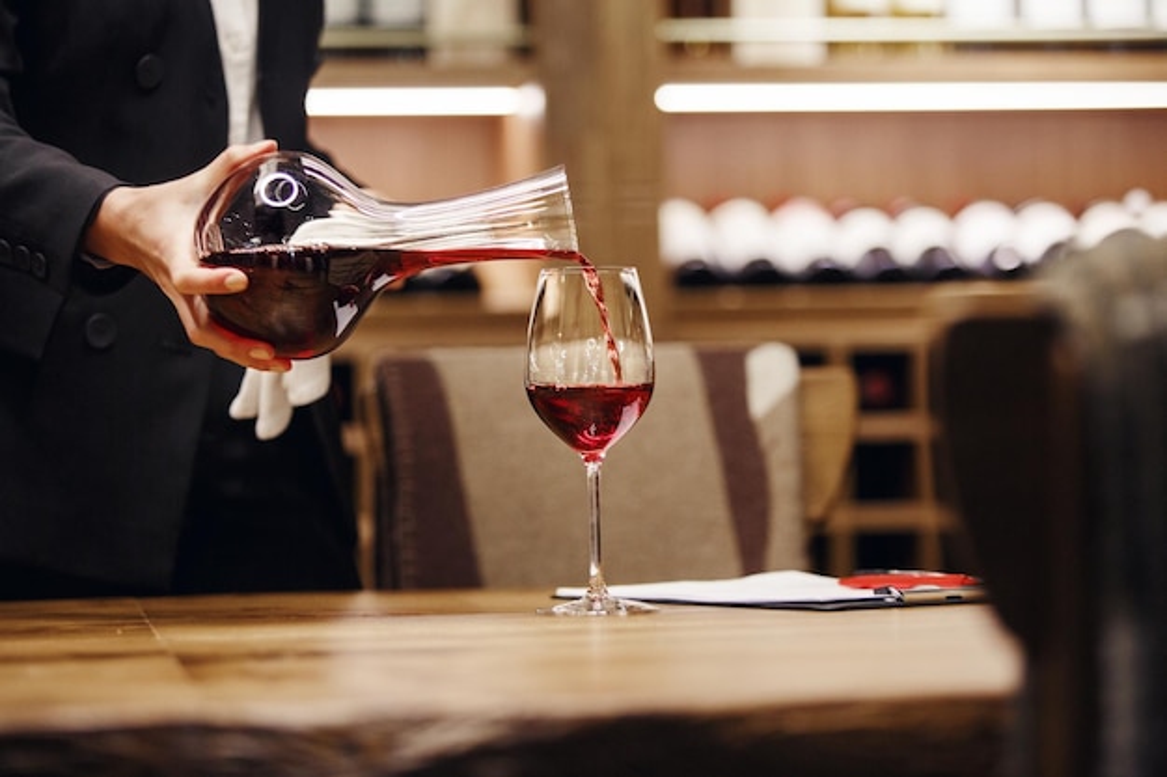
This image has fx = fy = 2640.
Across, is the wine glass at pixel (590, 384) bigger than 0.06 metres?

yes

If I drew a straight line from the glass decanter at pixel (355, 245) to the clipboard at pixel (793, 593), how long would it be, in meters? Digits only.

0.4

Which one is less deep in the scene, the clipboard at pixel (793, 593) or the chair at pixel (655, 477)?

clipboard

